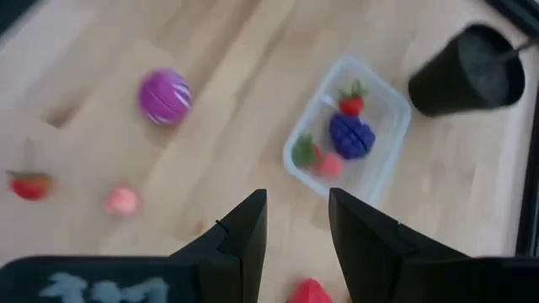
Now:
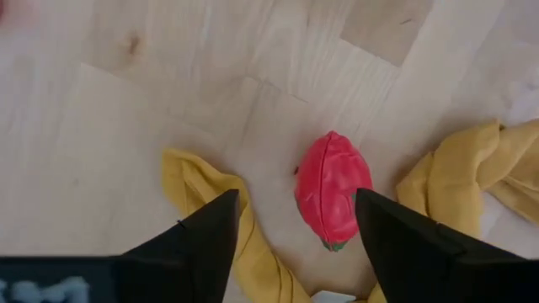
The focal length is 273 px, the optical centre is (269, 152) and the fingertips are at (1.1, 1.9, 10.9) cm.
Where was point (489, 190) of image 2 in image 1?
out of view
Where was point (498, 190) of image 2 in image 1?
out of view
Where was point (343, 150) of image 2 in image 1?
[317, 290]
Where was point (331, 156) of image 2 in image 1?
[311, 294]
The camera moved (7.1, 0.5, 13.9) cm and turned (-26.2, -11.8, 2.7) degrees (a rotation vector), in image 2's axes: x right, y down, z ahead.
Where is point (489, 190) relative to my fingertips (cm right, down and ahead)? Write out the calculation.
Match in image 1: out of view, so can't triangulate
Depth by eye ≈ 20.8 cm
Right of the camera ≈ 17.0 cm
Down from the camera ≈ 2.9 cm
From the fingertips = (right, down, depth) - fingertips = (17.0, 2.9, 20.8) - (1.1, 1.9, 10.9) = (15.9, 1.0, 9.9) cm
Between the fingers? no
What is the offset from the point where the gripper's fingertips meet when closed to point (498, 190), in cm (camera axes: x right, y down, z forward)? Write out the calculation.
Match in image 1: out of view, so can't triangulate
Depth by eye ≈ 20.5 cm
Right of the camera ≈ 17.5 cm
Down from the camera ≈ 2.9 cm
From the fingertips = (right, down, depth) - fingertips = (17.5, 2.9, 20.5) - (1.1, 1.9, 10.9) = (16.4, 1.0, 9.6) cm
Between the fingers? no
